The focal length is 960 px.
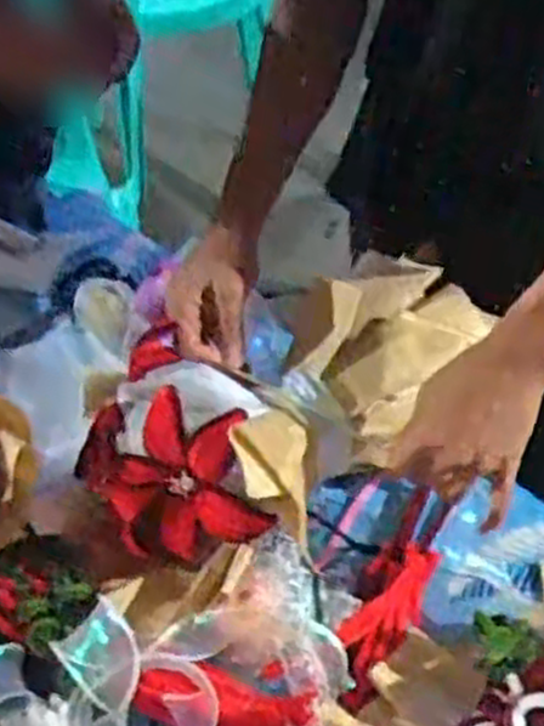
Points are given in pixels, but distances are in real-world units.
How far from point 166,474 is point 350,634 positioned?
17.4cm

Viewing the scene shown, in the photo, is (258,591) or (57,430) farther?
(57,430)

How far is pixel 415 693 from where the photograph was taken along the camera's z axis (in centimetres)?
63.6

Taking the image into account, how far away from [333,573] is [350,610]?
0.050 m

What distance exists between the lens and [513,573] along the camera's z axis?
71.8cm

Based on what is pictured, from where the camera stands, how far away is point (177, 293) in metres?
0.779

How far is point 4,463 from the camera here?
2.341ft

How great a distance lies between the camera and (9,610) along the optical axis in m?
0.686

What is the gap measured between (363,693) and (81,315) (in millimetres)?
443

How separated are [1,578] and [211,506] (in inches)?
7.23

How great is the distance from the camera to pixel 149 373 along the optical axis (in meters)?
0.704

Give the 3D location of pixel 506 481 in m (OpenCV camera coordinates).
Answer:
(0.161, 0.082, 0.647)

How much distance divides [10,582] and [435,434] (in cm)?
32.5

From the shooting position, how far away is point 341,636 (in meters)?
0.671

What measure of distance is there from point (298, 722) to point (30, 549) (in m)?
0.243

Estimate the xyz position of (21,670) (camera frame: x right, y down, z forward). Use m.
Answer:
(-0.167, 0.205, 0.631)

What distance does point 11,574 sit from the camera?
0.701 meters

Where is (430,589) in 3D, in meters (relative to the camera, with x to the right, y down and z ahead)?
(0.121, 0.173, 0.715)

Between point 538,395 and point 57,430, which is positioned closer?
point 538,395

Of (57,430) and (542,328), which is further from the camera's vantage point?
(57,430)

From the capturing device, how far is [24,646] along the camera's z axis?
0.641 m
